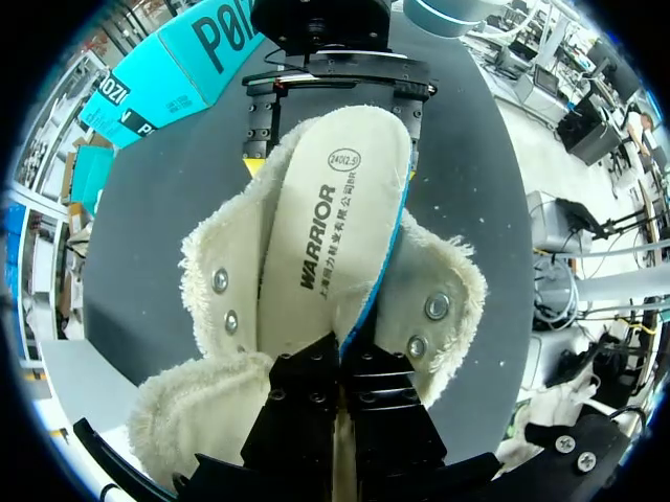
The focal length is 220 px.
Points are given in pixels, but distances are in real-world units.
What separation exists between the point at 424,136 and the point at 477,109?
0.365 ft

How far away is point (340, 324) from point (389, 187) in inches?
2.69

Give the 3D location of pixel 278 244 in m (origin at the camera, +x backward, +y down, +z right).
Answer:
(-0.110, -0.007, -0.032)

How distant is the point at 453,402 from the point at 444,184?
0.623 ft

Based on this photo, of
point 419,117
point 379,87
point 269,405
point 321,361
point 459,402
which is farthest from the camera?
point 379,87

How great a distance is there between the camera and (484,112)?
0.188 meters

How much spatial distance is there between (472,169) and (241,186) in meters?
0.217

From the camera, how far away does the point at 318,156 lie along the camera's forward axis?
10.7 centimetres

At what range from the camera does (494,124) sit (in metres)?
0.184

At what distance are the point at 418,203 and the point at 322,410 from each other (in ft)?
0.523

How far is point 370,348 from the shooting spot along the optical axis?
0.301ft

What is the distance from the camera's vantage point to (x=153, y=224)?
0.178 m

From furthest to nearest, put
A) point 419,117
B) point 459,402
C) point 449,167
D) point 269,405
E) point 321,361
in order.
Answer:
point 449,167
point 459,402
point 419,117
point 321,361
point 269,405

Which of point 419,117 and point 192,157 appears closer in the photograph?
point 419,117

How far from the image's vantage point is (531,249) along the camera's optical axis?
159 mm

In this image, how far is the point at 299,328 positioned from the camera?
0.109 meters

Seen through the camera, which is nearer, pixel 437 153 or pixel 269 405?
pixel 269 405

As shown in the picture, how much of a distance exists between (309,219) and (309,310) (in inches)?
1.79

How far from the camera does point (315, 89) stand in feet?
0.643

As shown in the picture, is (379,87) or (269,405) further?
(379,87)

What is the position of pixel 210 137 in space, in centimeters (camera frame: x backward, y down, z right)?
(-19.2, -13.6, -14.8)

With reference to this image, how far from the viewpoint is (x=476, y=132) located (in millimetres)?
182

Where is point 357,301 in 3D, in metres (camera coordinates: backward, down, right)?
(-0.101, 0.021, 0.007)
